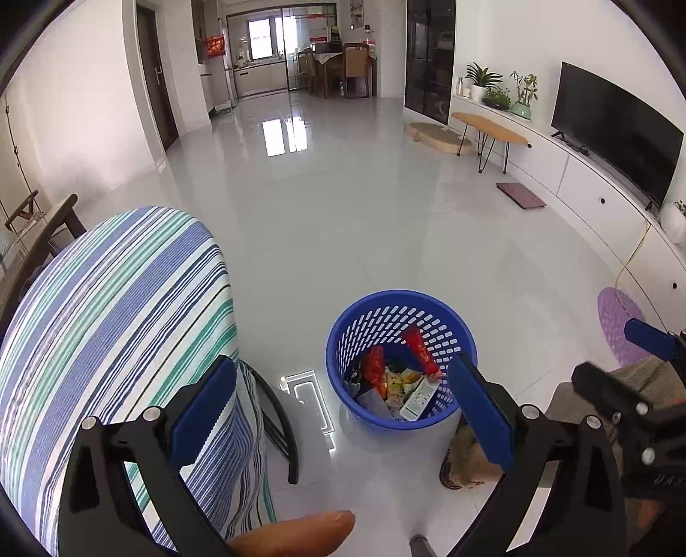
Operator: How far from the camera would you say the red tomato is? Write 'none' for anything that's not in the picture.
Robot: none
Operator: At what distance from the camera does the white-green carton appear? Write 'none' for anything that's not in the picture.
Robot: About 0.465 meters
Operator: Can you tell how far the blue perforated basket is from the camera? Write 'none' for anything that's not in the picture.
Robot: About 0.491 meters
